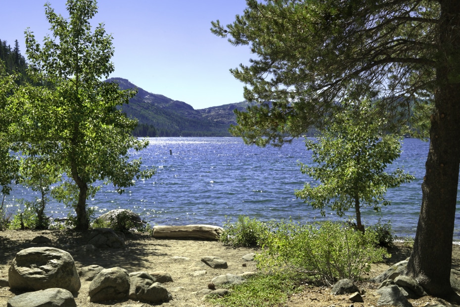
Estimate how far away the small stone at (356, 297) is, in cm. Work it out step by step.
Endpoints: (348, 299), (362, 299)
True size ≈ 23.7 cm
Size in the image = 362 - 348 = 14 px
Focal length ≈ 370 px
Distance from the camera = focal length · true size / size in the image = 370 · 23.7 / 14 = 626.4 cm
